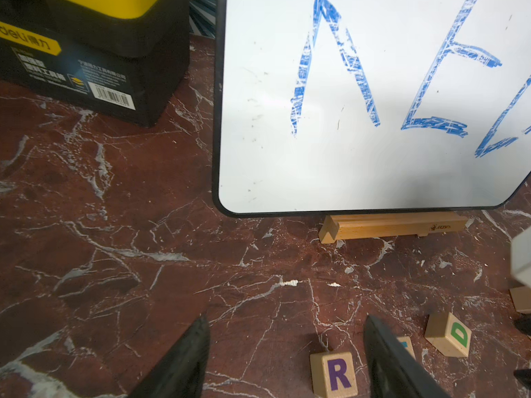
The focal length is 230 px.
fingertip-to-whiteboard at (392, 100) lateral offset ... right by 8.9cm
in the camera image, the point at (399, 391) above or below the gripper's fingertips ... below
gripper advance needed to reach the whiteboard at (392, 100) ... 14.3cm
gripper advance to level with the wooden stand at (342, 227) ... 12.9cm
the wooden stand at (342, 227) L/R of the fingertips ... right
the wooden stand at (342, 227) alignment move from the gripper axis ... right by 5.6cm, then down by 4.3cm
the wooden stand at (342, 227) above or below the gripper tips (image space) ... above
